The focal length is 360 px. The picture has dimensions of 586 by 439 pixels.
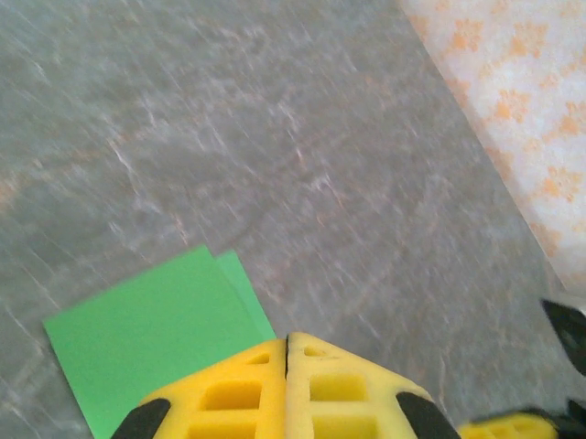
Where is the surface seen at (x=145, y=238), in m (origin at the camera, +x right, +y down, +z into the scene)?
(-0.079, 0.010, 0.197)

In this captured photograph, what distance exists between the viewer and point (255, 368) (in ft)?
0.24

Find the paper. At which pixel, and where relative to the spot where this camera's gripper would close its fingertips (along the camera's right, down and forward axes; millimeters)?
(156, 320), offset (-69, 17, 90)

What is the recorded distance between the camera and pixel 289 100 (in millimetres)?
316

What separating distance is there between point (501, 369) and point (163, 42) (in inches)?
15.76

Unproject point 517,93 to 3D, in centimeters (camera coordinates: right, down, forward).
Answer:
(36.2, -20.0, 56.3)

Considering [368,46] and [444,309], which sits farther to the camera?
[368,46]

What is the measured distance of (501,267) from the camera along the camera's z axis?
0.41 meters

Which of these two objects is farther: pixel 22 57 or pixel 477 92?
pixel 477 92

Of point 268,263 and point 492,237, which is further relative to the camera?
point 492,237

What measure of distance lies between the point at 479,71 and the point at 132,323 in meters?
0.65

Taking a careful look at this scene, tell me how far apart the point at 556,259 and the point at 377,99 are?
1.366 ft

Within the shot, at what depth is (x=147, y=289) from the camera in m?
0.19

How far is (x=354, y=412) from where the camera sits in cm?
5.9

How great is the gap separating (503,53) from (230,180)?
55.2cm

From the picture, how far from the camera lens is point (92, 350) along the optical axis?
163mm

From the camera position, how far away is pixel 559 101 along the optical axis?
526mm

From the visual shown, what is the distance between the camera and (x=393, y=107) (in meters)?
0.42
